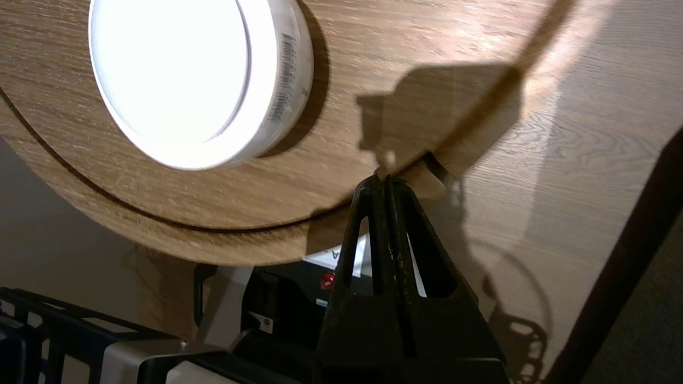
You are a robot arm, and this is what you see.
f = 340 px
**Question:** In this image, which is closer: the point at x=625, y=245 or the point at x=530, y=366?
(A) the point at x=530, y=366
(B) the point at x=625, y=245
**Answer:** (B) the point at x=625, y=245

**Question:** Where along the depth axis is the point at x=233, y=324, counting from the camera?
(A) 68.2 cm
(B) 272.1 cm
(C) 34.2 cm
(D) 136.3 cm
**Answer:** (A) 68.2 cm

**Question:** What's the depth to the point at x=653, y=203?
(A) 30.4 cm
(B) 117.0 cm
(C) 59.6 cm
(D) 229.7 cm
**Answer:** (C) 59.6 cm

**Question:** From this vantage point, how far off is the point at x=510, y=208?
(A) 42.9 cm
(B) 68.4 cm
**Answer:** (B) 68.4 cm

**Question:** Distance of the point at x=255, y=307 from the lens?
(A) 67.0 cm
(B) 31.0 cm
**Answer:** (A) 67.0 cm

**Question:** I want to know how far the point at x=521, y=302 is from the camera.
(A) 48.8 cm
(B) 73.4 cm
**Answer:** (B) 73.4 cm

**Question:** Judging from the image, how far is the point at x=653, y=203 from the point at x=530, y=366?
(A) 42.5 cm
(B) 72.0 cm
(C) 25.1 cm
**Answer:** (A) 42.5 cm

